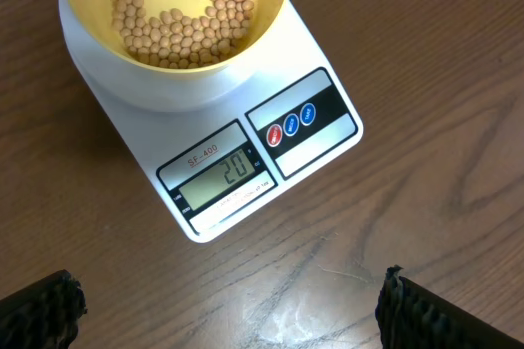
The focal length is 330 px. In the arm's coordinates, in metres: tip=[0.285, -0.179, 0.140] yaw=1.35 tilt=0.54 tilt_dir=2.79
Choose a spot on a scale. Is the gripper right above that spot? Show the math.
Scale: at (242, 129)
Going straight down, the gripper lands at: (215, 240)
Offset right in the picture ≈ 0.016 m
Offset up in the picture ≈ 0.078 m
Picture right, in the arm's axes = (cos(yaw), sin(yaw)) = (cos(1.35), sin(1.35)) = (0.219, 0.976)
Picture up, in the arm's axes = (-sin(yaw), cos(yaw)) = (-0.976, 0.219)
Move = offset right × picture right + offset up × picture up = 0.016 × (0.219, 0.976) + 0.078 × (-0.976, 0.219) = (-0.073, 0.033) m
Target = tip + move = (0.285, -0.179) + (-0.073, 0.033) = (0.212, -0.146) m
Length of the move = √((-0.073)² + 0.033²) = 0.080 m
Lined up (within 0.02 m)? 0.080 ≥ 0.02, so no
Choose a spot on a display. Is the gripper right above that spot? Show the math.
Display: at (224, 175)
Going straight down, the gripper lands at: (215, 240)
Offset right in the picture ≈ 0.005 m
Offset up in the picture ≈ 0.046 m
Picture right, in the arm's axes = (cos(yaw), sin(yaw)) = (cos(1.35), sin(1.35)) = (0.219, 0.976)
Picture up, in the arm's axes = (-sin(yaw), cos(yaw)) = (-0.976, 0.219)
Move = offset right × picture right + offset up × picture up = 0.005 × (0.219, 0.976) + 0.046 × (-0.976, 0.219) = (-0.044, 0.015) m
Target = tip + move = (0.285, -0.179) + (-0.044, 0.015) = (0.241, -0.164) m
Length of the move = √((-0.044)² + 0.015²) = 0.046 m
Lined up (within 0.02 m)? 0.046 ≥ 0.02, so no
